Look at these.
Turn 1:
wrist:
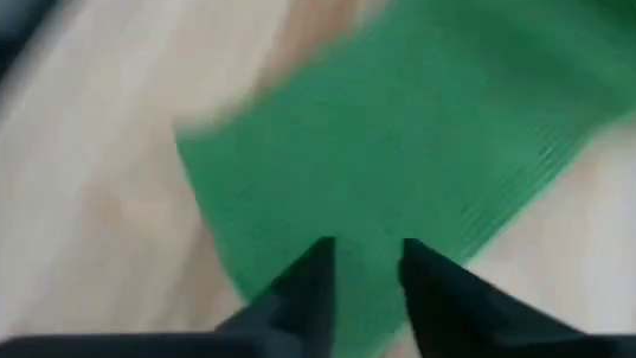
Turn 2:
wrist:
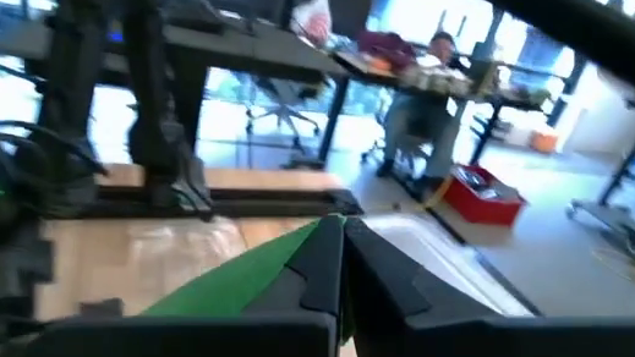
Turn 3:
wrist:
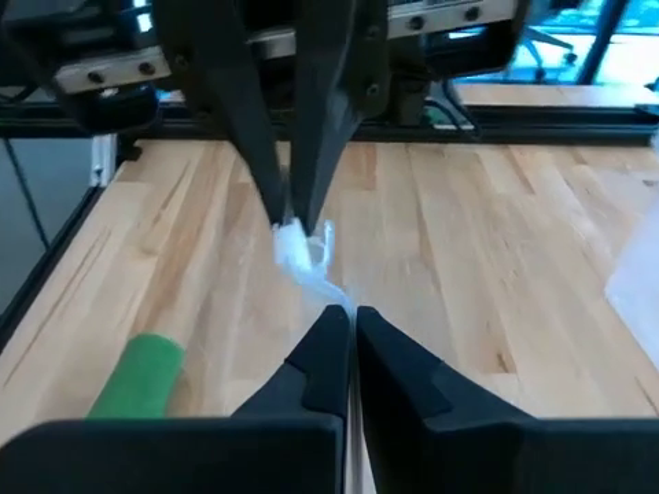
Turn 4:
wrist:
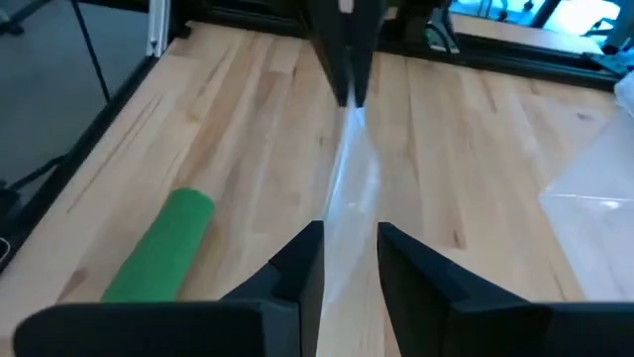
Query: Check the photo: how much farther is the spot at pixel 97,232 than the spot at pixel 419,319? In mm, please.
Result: 214mm.
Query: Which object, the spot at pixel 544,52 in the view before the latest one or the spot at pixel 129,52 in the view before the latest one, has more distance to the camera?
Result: The spot at pixel 544,52 in the view before the latest one.
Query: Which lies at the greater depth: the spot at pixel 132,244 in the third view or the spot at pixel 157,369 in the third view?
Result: The spot at pixel 132,244 in the third view.
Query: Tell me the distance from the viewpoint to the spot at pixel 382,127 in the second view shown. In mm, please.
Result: 3121mm.
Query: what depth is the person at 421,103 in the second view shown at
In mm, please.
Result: 2849mm.
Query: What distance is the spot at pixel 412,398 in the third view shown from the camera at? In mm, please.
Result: 63mm.
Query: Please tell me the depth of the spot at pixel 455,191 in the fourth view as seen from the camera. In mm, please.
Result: 364mm.
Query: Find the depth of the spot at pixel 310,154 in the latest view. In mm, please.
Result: 371mm.
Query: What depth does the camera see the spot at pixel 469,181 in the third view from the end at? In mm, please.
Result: 2997mm.
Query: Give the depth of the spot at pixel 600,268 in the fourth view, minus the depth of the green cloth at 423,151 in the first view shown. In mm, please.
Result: 200mm.
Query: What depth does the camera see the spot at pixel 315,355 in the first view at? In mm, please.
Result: 64mm.
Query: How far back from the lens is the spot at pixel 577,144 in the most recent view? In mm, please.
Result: 442mm.
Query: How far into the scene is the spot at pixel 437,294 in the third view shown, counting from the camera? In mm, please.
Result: 396mm.
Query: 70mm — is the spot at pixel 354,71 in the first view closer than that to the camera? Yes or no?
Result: No.
